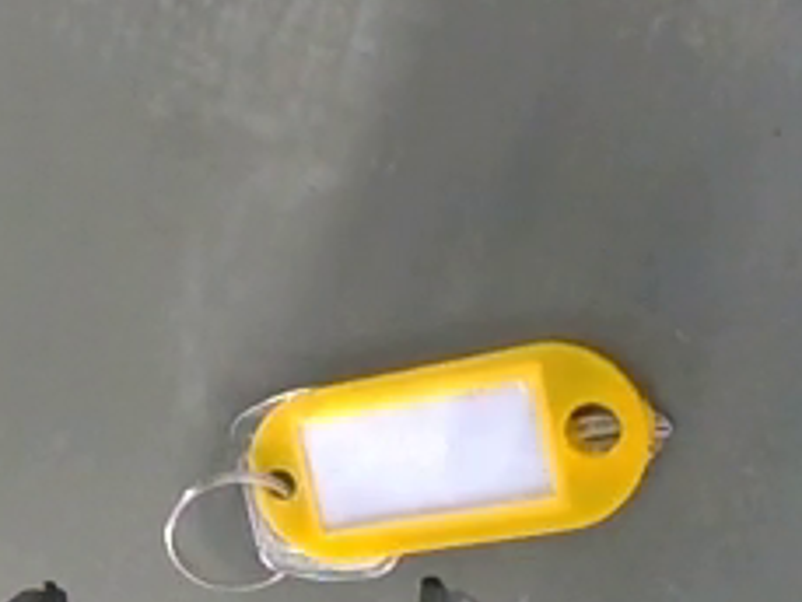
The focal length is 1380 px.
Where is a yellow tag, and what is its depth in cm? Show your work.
Pixel: (523, 442)
Opposite edges: (254, 496), (656, 416)
Apparent size = √((656 - 254)² + (496 - 416)²) = 410 px
True size ≈ 5.0 cm
Depth = focal length · true size / apparent size = 1380 · 5.0 / 410 = 16.8 cm
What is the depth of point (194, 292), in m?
0.171
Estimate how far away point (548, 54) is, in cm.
14.7
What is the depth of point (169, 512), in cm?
18.2
